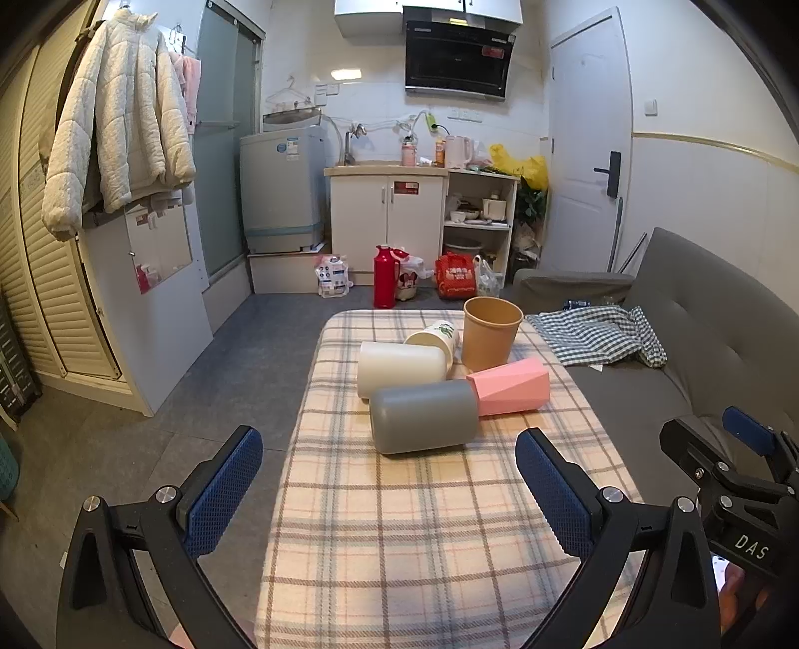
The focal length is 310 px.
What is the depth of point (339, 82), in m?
1.607
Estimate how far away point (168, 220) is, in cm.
99.6
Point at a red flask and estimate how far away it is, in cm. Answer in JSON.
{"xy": [386, 275], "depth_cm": 165.7}
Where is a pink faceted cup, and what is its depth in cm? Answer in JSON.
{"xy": [509, 387], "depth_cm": 33.5}
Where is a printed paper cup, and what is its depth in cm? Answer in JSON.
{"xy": [434, 337], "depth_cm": 39.1}
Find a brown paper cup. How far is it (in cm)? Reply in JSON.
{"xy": [489, 332], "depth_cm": 39.4}
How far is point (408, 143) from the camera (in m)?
1.655
